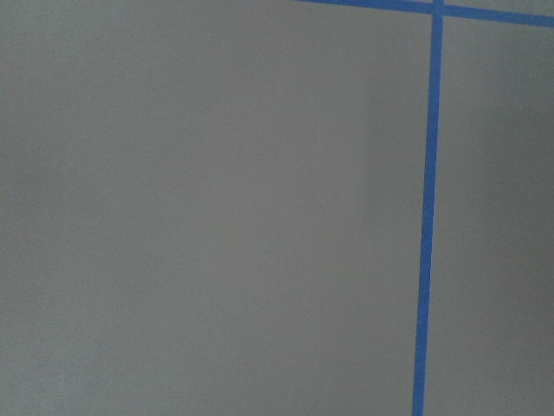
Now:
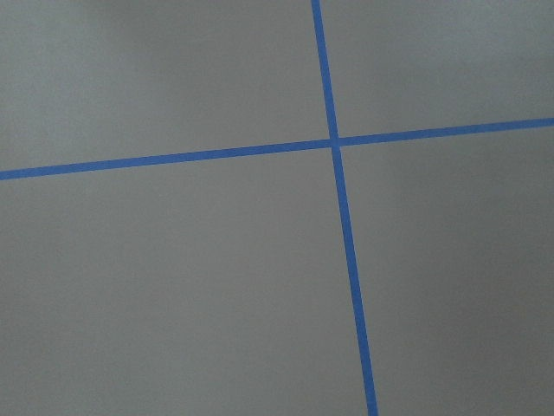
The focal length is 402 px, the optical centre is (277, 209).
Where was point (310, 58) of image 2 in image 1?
out of view
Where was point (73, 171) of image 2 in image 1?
out of view
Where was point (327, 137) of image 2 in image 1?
[431, 1]
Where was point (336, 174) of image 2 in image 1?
[430, 51]
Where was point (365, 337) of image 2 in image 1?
[426, 251]
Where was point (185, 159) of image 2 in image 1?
out of view
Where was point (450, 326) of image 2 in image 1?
[523, 255]
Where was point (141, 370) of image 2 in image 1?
[159, 245]
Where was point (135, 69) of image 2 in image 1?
out of view
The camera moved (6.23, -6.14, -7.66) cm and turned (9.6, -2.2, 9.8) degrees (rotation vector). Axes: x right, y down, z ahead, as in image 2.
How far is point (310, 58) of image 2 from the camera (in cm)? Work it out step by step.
Match in image 1: out of view, so can't triangulate
Depth by eye ≈ 46.2 cm
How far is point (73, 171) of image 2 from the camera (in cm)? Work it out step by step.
Match in image 1: out of view, so can't triangulate
Depth by eye ≈ 43.3 cm
